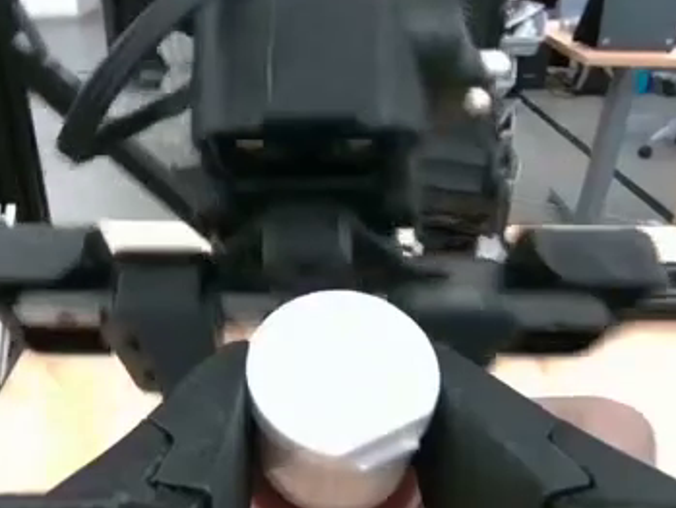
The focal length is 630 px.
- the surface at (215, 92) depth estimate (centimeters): 13
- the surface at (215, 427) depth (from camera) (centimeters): 7
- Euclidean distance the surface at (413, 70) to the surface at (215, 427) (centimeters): 9
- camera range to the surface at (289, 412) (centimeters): 8
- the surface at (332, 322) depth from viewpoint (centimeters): 9
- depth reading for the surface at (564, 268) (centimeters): 16
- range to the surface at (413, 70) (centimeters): 13
